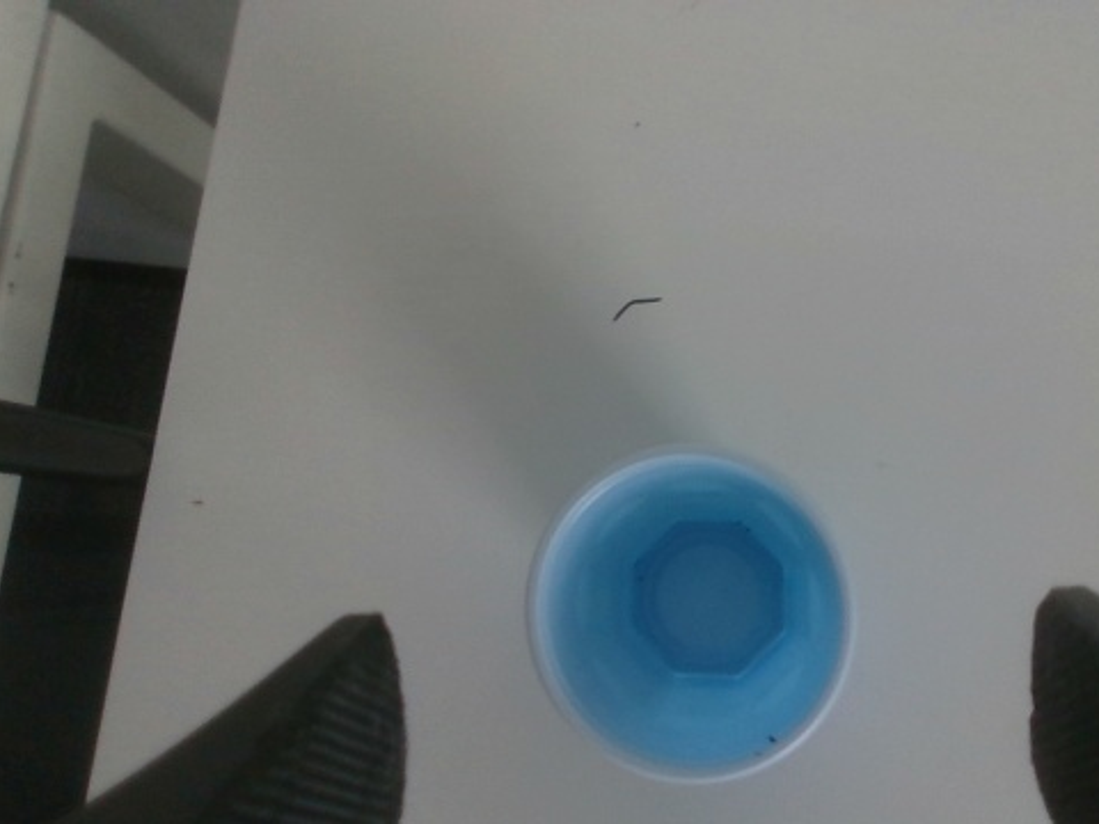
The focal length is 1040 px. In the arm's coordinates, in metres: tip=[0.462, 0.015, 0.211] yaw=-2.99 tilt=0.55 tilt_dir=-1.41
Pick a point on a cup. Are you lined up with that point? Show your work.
Cup: pixel (688, 607)
Going straight down, the gripper lands at: (719, 638)
Error right in the image: about -0.009 m
Error up in the image: about 0.008 m
Image right, in the arm's axes = (cos(yaw), sin(yaw)) = (cos(-2.99), sin(-2.99)) = (-0.989, -0.151)
Image up, in the arm's axes = (-sin(yaw), cos(yaw)) = (0.151, -0.989)
Move = error right * image right + error up * image up = -0.009 * (-0.989, -0.151) + 0.008 * (0.151, -0.989) = (0.010, -0.007) m
Target = tip + move = (0.462, 0.015) + (0.010, -0.007) = (0.472, 0.008) m
Length of the move = sqrt(0.010^2 + (-0.007)^2) = 0.012 m
Lined up (within 0.02 m)? 0.012 < 0.02, so yes
